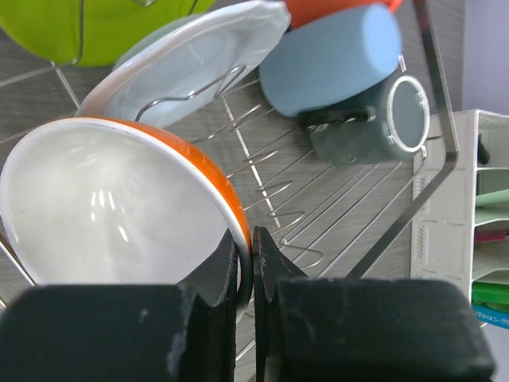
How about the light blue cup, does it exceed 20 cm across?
no
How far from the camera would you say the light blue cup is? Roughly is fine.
approximately 24 cm
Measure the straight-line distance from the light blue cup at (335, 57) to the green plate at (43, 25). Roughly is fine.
approximately 19 cm
